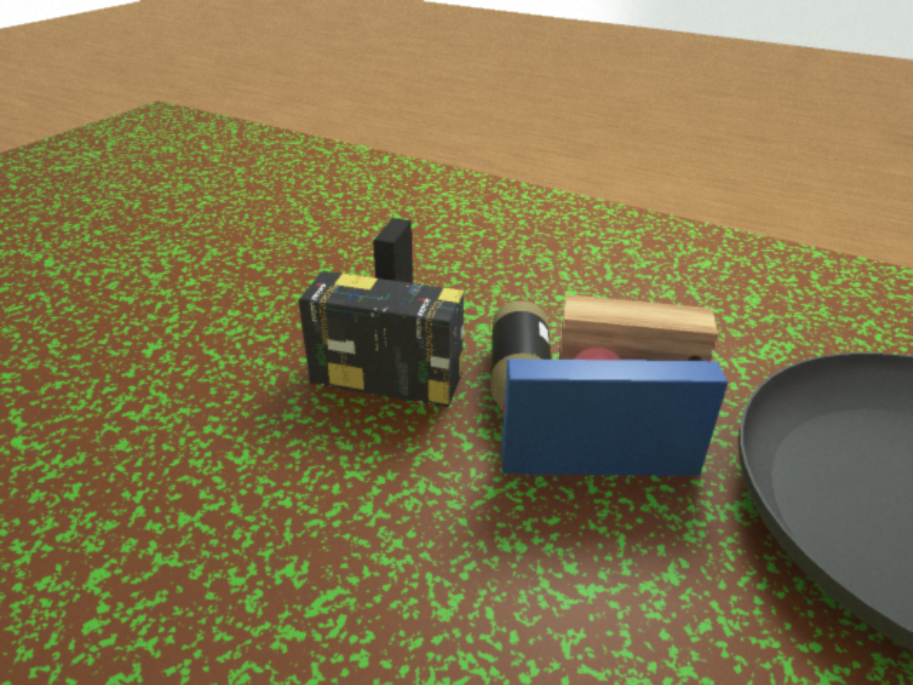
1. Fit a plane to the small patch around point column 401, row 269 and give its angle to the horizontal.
approximately 90 deg
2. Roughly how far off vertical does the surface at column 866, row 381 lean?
approximately 45 deg
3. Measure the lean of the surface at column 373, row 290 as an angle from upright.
approximately 90 deg
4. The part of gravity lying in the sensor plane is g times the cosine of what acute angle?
approximately 35 deg
